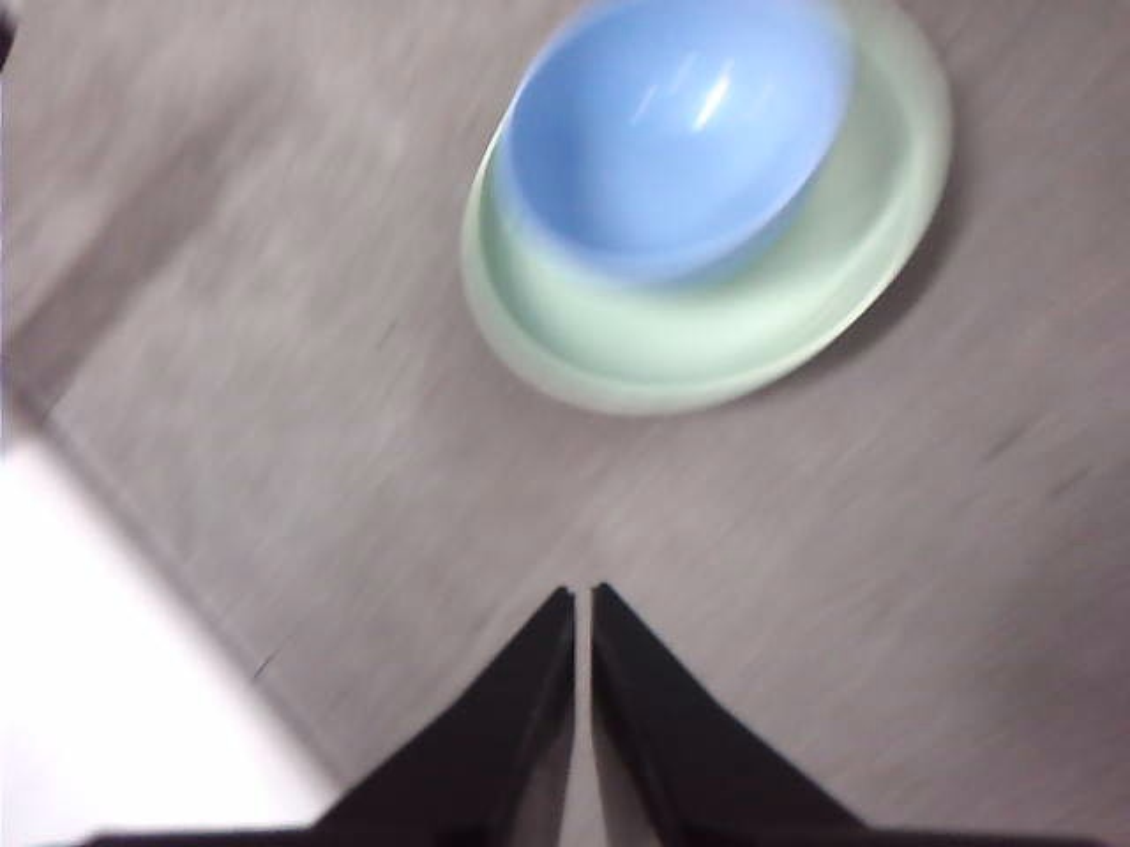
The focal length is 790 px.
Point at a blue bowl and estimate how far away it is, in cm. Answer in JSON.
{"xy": [680, 133], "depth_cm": 36.7}
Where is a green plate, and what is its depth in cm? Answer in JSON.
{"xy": [707, 325], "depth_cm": 33.6}
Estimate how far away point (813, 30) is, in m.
0.304
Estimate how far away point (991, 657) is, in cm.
26.8
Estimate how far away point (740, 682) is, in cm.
29.0
